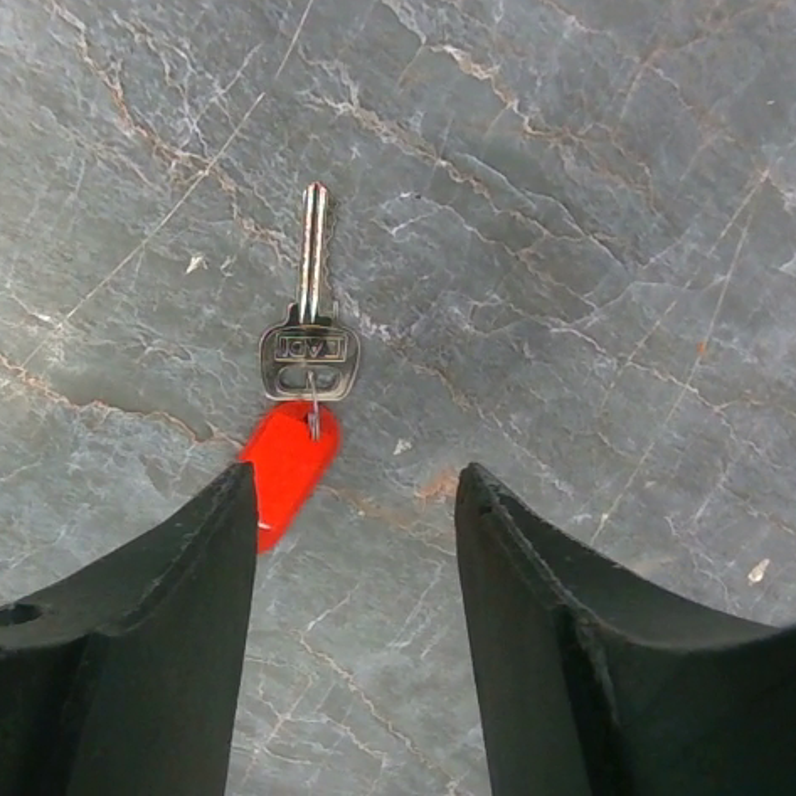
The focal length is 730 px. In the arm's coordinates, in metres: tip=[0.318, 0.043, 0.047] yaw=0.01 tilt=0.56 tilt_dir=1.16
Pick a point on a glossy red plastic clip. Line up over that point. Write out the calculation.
Glossy red plastic clip: at (290, 458)
Spot straight below the gripper: (319, 404)
Error right in the image: about -0.008 m
Error up in the image: about -0.013 m
Image right, in the arm's axes = (cos(yaw), sin(yaw)) = (cos(0.01), sin(0.01)) = (1.000, 0.010)
Image up, in the arm's axes = (-sin(yaw), cos(yaw)) = (-0.010, 1.000)
Move = error right * image right + error up * image up = -0.008 * (1.000, 0.010) + (-0.013) * (-0.010, 1.000) = (-0.008, -0.013) m
Goal = tip + move = (0.318, 0.043) + (-0.008, -0.013) = (0.310, 0.030) m
Distance to move = sqrt((-0.008)^2 + (-0.013)^2) = 0.015 m
Lined up already (within 0.02 m)? 0.015 < 0.02, so yes
